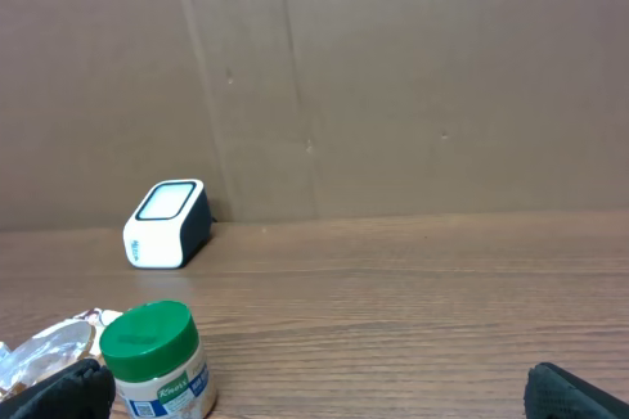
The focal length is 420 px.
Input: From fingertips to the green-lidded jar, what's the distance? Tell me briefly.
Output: About 235 mm from the green-lidded jar.
